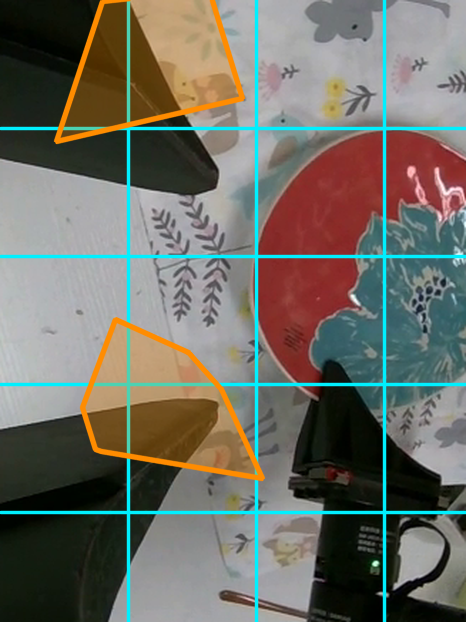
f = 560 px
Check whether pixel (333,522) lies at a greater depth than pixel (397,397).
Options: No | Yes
No
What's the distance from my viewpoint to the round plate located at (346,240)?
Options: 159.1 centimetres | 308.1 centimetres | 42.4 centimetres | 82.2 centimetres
42.4 centimetres
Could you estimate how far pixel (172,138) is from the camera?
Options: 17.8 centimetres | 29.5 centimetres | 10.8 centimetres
10.8 centimetres
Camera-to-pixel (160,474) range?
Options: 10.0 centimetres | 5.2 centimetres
10.0 centimetres
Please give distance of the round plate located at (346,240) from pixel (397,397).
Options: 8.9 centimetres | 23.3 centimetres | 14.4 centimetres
14.4 centimetres
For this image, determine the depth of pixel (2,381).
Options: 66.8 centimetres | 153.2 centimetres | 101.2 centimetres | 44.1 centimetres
44.1 centimetres
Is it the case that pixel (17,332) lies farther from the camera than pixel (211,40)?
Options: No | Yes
Yes
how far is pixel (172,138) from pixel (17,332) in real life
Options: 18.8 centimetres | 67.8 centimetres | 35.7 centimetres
35.7 centimetres
